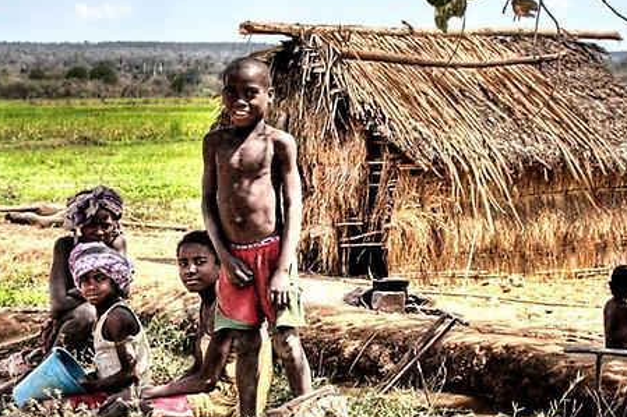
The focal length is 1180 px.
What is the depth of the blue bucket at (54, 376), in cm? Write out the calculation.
Endpoints: (18, 406), (71, 354)
Physical span ≈ 35.7 cm
Span in pixels = √((71 - 18)² + (406 - 354)²) = 74 px
Depth = focal length · physical span / span in pixels = 1180 · 35.7 / 74 = 569.3 cm
